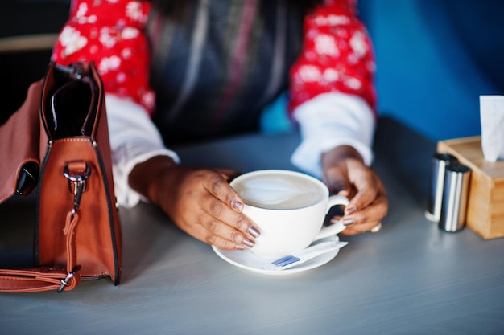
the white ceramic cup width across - 4.3 inches
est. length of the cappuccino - 4.5 inches
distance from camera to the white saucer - 41.0 inches
